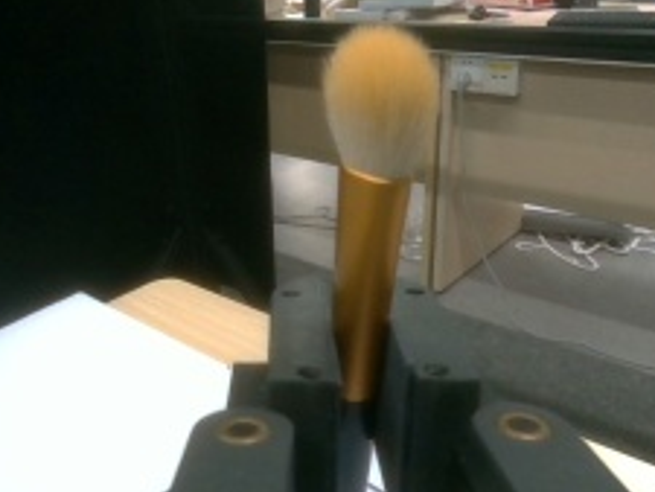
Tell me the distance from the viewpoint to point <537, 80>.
1.46 m from the camera.
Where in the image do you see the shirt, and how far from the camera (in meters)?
I don't see any shirt in this image.
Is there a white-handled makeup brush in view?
Nope.
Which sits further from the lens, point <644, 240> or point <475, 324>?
Point <644, 240> is the farther one.
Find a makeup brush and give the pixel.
<371, 211>
